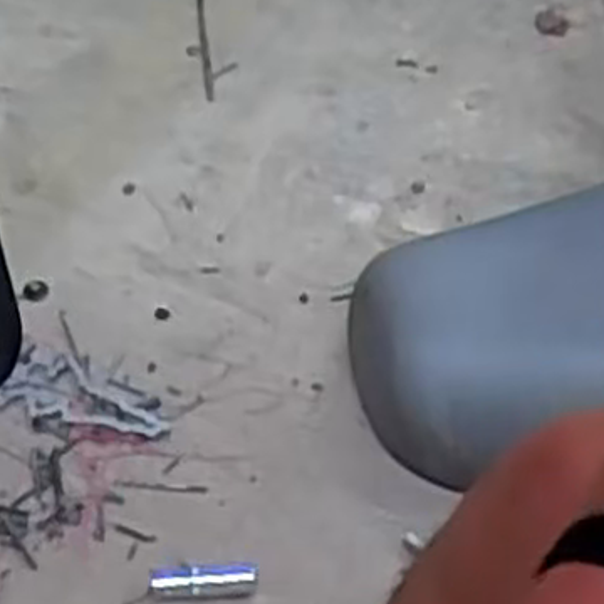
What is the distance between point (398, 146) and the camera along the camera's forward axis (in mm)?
1221

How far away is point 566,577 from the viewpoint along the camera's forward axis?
324 millimetres

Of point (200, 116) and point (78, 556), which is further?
point (200, 116)

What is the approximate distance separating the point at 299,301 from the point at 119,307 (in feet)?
0.521

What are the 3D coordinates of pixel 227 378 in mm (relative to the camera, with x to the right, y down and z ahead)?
(-64, 65, 1078)

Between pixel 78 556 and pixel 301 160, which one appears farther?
pixel 301 160

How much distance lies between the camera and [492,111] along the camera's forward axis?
125.9 centimetres

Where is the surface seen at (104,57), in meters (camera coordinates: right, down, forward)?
(-0.197, -0.244, 1.244)

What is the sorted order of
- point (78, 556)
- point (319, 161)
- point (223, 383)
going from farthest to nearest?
1. point (319, 161)
2. point (223, 383)
3. point (78, 556)

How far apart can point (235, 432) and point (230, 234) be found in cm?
19.7

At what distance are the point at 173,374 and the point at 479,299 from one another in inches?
10.60

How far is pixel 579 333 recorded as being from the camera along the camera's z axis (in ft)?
3.231

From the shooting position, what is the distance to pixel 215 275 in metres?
1.125

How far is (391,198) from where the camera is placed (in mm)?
1194

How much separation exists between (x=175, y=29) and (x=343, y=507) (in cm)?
52.9

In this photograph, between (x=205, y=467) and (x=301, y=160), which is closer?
(x=205, y=467)

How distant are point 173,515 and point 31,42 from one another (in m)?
0.527

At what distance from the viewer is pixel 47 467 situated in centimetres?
101.0

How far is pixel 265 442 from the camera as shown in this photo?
1.044 metres

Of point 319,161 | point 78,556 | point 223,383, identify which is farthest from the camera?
point 319,161

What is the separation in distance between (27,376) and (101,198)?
19.8cm

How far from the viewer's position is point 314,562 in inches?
38.29

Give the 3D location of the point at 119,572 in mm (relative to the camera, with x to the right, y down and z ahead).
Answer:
(-138, 205, 961)
